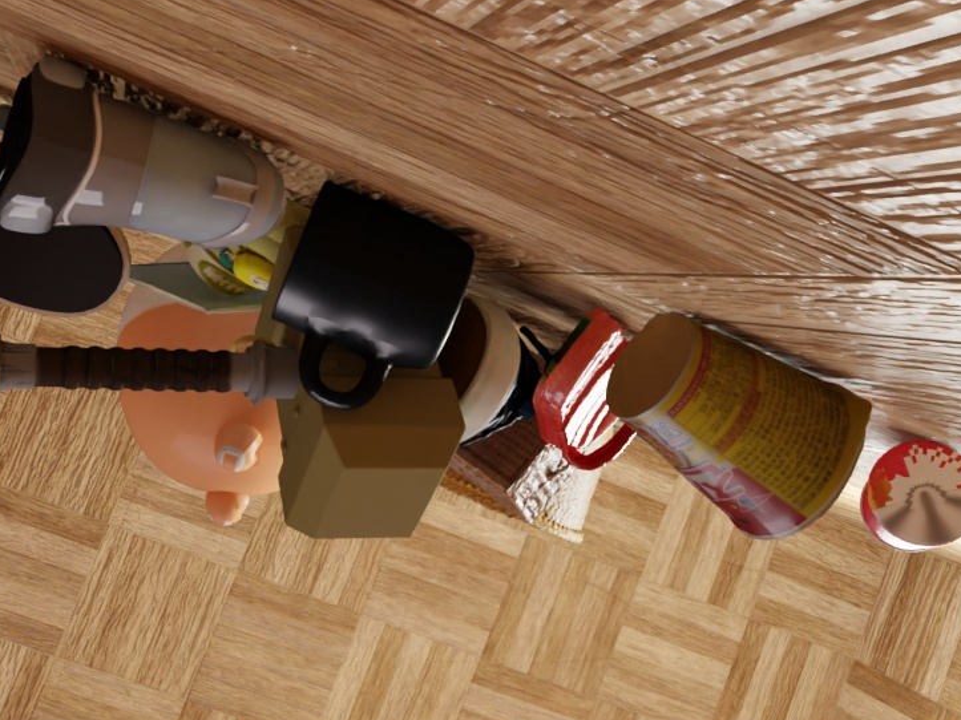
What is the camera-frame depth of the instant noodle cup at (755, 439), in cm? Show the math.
Edge pixels: (609, 376), (846, 483)
Real size across the line of sight ~ 14.4 cm
Size in the image = sqrt((846 - 609)**2 + (483 - 376)**2) = 260 px
Focal length ~ 1220 px
Distance from the camera = focal length * real size / size in the image = 1220 * 14.4 / 260 = 67.6 cm
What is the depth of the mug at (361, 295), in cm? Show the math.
Edge pixels: (403, 209), (321, 405)
Real size across the line of sight ~ 12.0 cm
Size in the image = sqrt((403 - 321)**2 + (405 - 209)**2) = 212 px
Distance from the camera = focal length * real size / size in the image = 1220 * 12.0 / 212 = 69.1 cm
